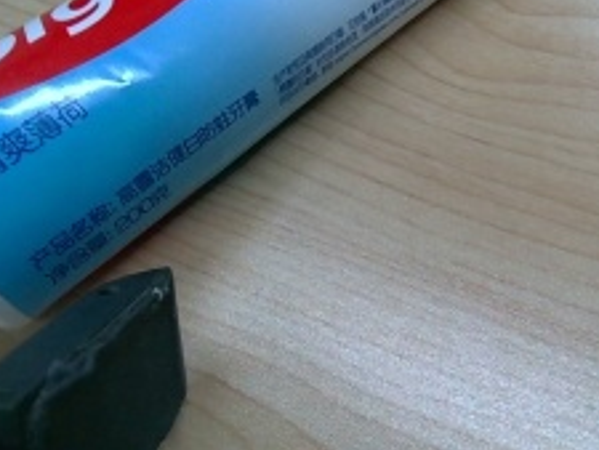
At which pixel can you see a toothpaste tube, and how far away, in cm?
(161, 89), 10.0 cm

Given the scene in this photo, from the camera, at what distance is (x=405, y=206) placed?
115 mm

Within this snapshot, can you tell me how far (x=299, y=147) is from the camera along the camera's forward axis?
0.126 meters

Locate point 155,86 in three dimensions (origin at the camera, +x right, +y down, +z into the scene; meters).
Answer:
(-0.023, -0.022, 0.099)

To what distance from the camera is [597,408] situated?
0.090 meters

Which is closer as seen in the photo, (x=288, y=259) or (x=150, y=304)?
(x=150, y=304)

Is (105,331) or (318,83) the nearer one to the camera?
(105,331)

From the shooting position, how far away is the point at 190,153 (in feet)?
0.344

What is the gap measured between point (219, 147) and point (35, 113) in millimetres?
29

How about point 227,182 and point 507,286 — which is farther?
point 227,182

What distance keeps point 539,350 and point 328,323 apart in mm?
38

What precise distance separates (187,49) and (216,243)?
36 mm

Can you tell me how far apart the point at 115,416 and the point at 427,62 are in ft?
0.333

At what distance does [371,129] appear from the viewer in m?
0.126

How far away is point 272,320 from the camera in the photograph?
0.107 m

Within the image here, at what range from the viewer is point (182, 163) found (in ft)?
0.344

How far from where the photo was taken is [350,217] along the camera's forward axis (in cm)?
11.6

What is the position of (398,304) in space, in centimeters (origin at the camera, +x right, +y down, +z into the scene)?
(1.8, 1.5, 10.5)
